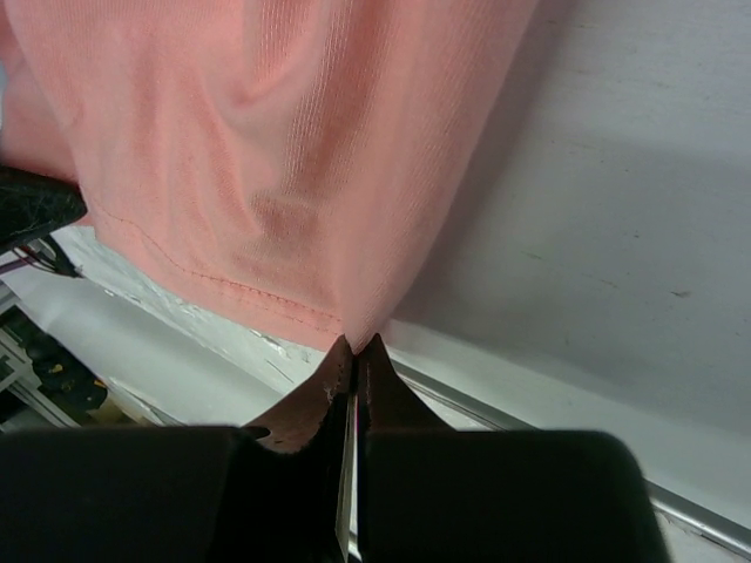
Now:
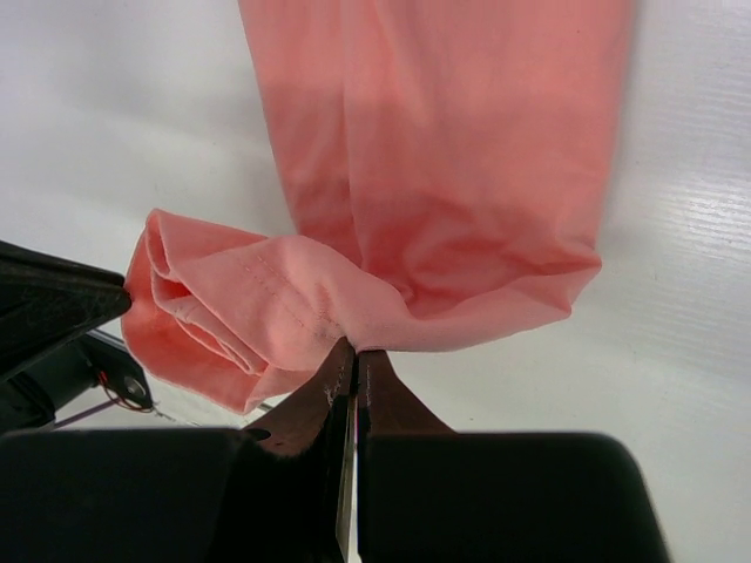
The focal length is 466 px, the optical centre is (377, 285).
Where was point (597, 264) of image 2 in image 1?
out of view
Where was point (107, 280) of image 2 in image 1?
moved
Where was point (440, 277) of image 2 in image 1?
out of view
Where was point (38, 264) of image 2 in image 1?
moved
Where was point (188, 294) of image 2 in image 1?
out of view
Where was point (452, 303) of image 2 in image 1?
out of view
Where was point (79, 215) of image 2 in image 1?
out of view
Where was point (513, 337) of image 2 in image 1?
out of view
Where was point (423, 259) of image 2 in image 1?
out of view
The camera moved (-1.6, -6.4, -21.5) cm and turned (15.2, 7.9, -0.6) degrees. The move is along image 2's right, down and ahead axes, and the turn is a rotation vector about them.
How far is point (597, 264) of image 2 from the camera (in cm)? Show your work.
In image 1: out of view, so can't triangulate
Depth ~ 20.8 cm
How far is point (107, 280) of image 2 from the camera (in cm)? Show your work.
In image 1: it moved, so can't triangulate
Depth ~ 20.3 cm
